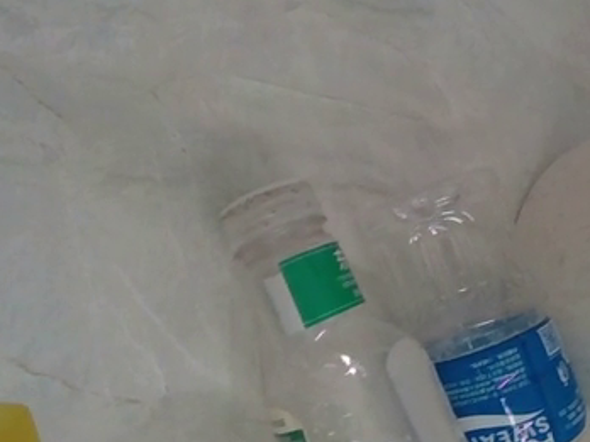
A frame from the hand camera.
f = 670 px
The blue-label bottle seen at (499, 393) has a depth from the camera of 25.6 centimeters.
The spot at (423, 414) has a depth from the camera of 24.6 centimeters.
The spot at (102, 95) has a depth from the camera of 29.4 centimeters.
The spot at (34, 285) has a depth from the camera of 26.8 centimeters.
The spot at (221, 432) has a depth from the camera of 27.7 centimeters.
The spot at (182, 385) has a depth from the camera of 27.6 centimeters.
